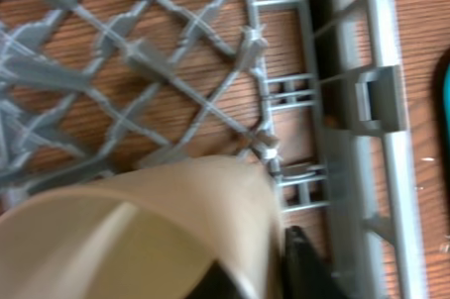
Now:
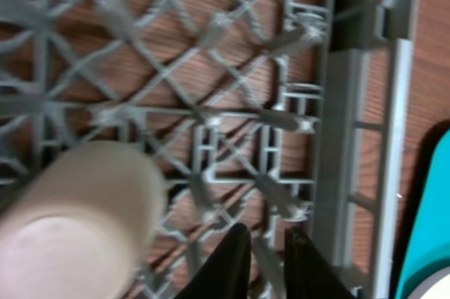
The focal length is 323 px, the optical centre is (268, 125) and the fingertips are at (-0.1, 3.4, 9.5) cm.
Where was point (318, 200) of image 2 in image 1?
[334, 198]
